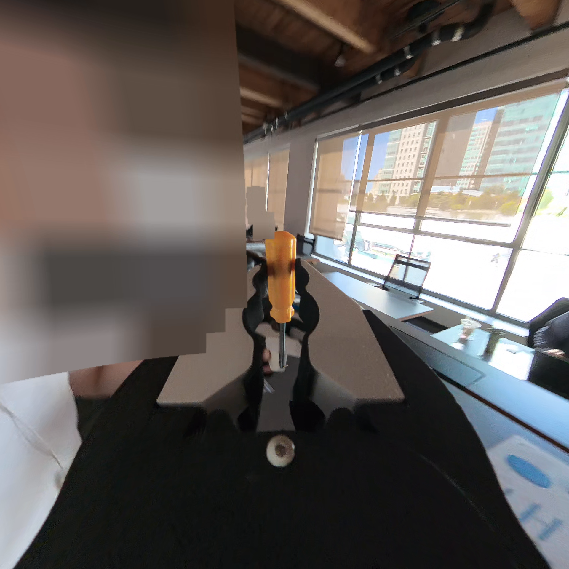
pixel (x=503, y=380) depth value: 0.54 metres
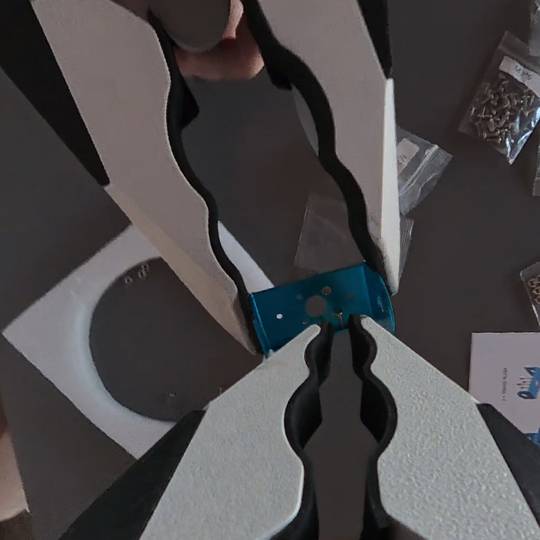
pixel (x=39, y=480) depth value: 0.25 metres
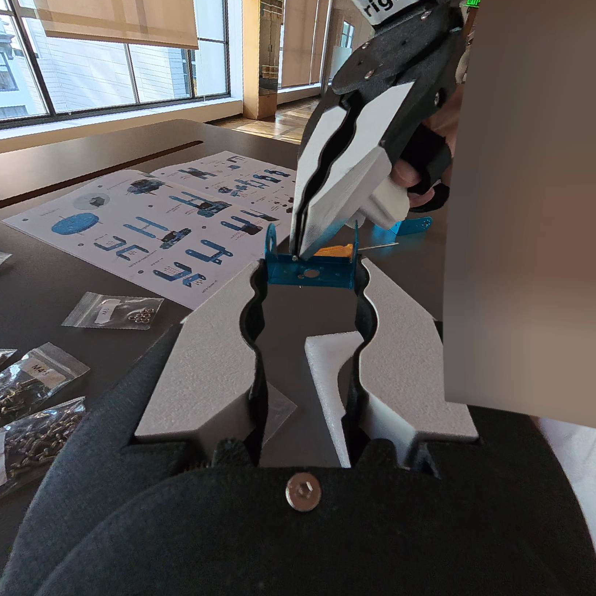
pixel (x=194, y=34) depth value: 4.28 metres
